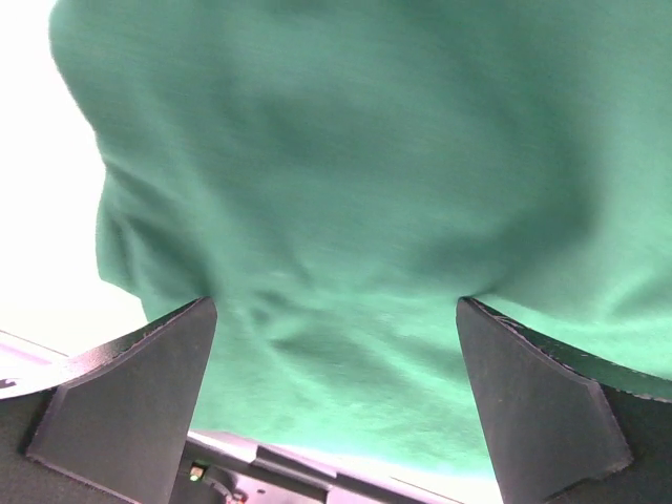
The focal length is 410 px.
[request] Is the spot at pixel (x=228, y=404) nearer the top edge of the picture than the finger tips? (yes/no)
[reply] No.
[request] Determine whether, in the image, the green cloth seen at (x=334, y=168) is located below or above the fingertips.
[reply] Above.
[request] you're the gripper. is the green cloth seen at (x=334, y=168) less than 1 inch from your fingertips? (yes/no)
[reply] No.
